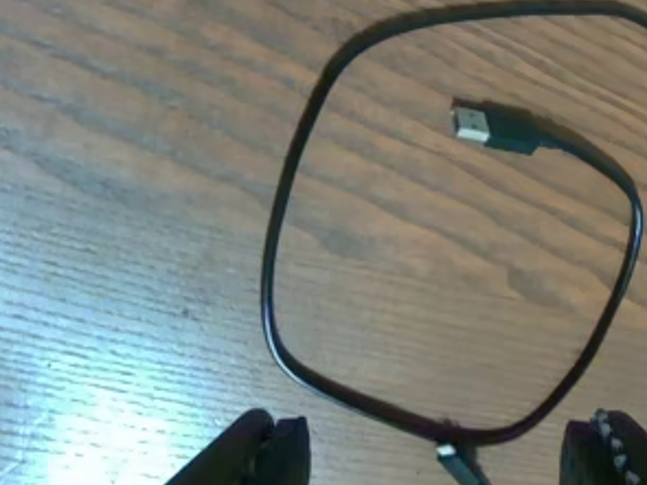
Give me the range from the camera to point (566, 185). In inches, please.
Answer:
11.1 inches
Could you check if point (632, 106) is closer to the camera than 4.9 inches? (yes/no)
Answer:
No
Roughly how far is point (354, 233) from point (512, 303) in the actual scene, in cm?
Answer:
7.7 centimetres
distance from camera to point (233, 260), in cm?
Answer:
26.1 centimetres
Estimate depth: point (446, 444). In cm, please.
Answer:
30.4 centimetres
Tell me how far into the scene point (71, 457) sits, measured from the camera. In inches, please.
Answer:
10.6 inches
